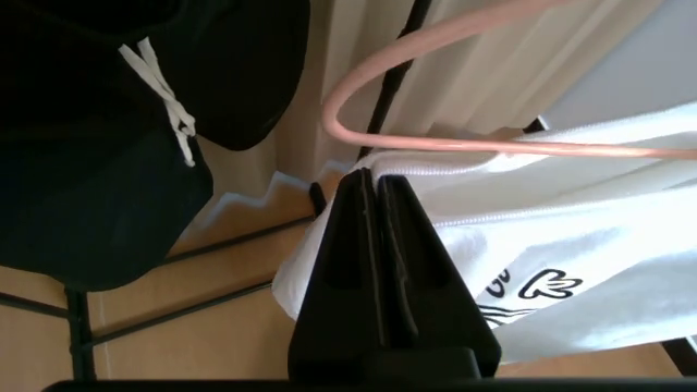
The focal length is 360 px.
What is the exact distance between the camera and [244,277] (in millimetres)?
1081

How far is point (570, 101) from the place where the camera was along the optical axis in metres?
1.26

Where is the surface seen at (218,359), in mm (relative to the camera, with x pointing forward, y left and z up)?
(947, 343, -443)

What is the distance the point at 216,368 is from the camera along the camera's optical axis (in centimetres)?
93.5

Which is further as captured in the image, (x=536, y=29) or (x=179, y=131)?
(x=536, y=29)

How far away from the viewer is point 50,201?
28.3 cm

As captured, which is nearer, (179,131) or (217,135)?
(179,131)

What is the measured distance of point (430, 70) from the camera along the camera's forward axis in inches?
34.60

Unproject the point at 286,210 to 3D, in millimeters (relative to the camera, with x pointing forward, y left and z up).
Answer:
(1216, 202, -50)

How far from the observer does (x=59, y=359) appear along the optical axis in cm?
88.0

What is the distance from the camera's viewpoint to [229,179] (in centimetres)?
104.8

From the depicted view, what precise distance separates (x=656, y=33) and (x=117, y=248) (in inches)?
52.79

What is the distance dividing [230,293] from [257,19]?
828 mm

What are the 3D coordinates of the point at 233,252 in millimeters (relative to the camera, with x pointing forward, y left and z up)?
(1116, 354, -177)

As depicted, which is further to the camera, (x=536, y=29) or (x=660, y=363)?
(x=660, y=363)

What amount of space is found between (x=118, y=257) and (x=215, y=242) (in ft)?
2.39

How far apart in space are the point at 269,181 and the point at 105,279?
2.526ft

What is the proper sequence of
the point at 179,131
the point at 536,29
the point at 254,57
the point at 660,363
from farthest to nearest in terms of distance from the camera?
the point at 660,363 → the point at 536,29 → the point at 254,57 → the point at 179,131

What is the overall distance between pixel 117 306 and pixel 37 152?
925 millimetres

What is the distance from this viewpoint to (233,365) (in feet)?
3.10

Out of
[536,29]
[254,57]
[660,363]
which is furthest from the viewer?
[660,363]

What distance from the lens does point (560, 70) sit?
1.09 metres

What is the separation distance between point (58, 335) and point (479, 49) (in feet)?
4.22
